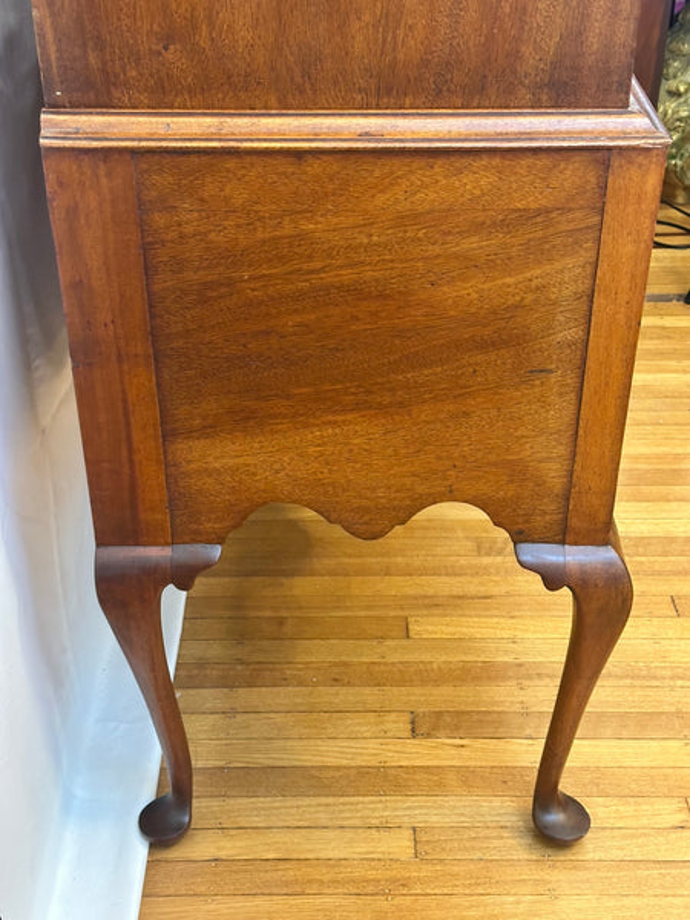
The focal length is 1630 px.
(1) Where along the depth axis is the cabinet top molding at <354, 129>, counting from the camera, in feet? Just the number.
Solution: 4.6
